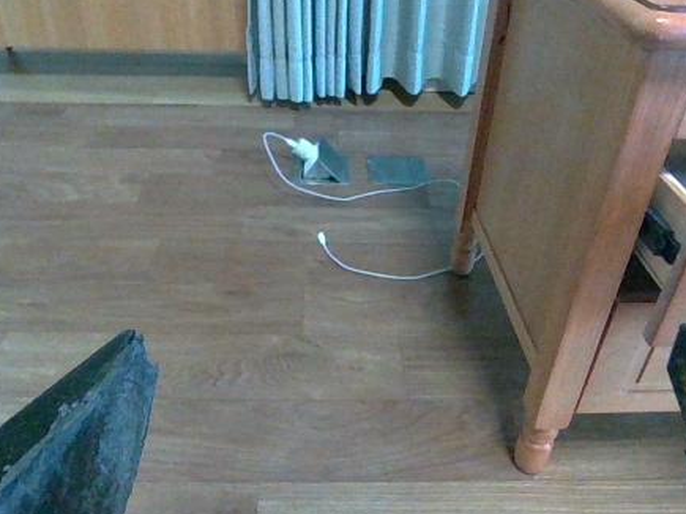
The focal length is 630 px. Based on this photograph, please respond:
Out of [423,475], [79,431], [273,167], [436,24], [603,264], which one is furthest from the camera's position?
[436,24]

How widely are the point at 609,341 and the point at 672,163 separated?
0.17 metres

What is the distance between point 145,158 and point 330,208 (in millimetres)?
405

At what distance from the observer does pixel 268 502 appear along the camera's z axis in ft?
2.18

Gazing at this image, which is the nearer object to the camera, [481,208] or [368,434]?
[368,434]

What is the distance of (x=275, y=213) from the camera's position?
1106 mm

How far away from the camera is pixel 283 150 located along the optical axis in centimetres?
129.7

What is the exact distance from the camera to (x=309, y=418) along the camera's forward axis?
75.6 cm

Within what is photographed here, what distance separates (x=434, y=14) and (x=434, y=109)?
0.22m

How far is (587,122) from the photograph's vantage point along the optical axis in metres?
0.50

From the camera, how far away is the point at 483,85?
0.78 meters

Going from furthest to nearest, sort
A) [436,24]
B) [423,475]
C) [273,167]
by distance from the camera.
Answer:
[436,24]
[273,167]
[423,475]

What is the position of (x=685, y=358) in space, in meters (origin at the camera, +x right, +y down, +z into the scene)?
(0.052, 0.015, 0.096)

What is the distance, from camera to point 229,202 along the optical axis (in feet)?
3.70

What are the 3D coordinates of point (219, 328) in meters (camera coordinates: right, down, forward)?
(-0.170, 0.099, 0.876)

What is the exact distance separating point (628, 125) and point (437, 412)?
0.45m

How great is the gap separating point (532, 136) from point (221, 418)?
0.47m

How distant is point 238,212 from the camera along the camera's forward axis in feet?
3.63

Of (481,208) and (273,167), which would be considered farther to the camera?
(273,167)

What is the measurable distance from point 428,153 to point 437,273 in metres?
0.41

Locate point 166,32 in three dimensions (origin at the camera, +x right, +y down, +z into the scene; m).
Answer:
(-0.417, -0.531, 1.458)

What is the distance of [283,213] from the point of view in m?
1.11

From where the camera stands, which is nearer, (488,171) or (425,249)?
(488,171)
